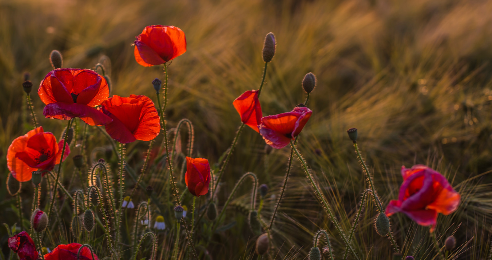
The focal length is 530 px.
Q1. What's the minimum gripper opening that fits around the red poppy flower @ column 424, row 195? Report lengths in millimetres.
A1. 54 mm.

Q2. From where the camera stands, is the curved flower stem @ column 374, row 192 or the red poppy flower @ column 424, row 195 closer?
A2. The red poppy flower.

